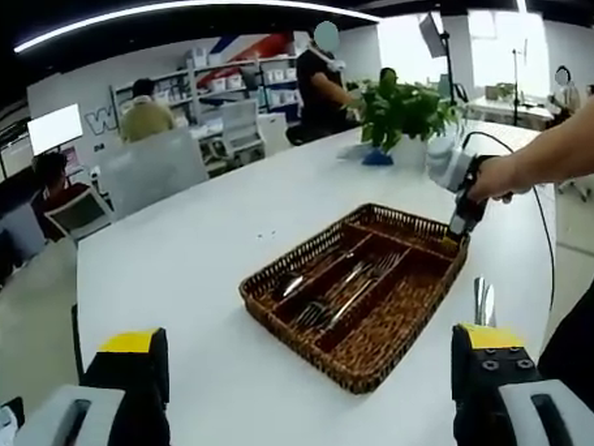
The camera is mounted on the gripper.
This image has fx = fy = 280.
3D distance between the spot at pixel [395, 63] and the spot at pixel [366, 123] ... 520.5 centimetres.
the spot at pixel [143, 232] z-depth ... 78.0 centimetres.
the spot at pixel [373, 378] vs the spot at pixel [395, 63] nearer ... The spot at pixel [373, 378].
